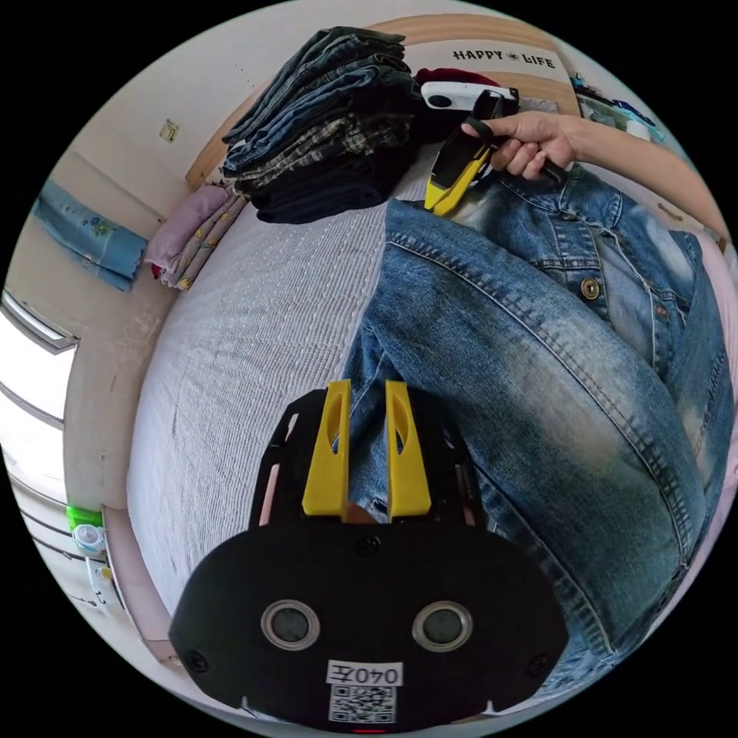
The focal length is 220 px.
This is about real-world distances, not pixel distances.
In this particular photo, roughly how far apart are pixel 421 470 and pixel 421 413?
3.2 centimetres

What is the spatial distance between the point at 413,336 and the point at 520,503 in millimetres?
137

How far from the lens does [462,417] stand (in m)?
0.136

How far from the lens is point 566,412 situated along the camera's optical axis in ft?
0.382

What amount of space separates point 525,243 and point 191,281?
137.6 centimetres

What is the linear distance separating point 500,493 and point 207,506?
1.488ft

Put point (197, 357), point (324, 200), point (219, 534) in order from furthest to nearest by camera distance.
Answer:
point (197, 357)
point (324, 200)
point (219, 534)

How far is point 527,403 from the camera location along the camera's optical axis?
0.425 feet

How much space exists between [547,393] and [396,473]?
0.131 metres

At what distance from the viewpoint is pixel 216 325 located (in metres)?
0.463

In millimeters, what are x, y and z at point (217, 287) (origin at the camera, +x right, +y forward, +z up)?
(-514, 572, 291)

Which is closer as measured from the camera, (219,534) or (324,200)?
(219,534)

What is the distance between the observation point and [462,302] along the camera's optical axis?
157mm

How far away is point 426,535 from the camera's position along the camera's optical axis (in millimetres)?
48

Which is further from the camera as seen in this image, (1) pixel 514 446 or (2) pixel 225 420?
(2) pixel 225 420

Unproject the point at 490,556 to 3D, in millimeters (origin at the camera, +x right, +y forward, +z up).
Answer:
(31, 40, -48)

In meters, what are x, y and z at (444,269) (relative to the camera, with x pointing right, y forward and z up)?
(0.064, 0.174, 0.095)

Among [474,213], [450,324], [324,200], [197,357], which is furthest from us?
[197,357]

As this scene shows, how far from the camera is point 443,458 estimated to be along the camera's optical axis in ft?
0.256

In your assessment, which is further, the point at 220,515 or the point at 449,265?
the point at 220,515

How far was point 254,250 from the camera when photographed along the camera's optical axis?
1.705ft

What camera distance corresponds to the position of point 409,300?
17.0cm

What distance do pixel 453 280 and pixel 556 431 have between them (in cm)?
14.3
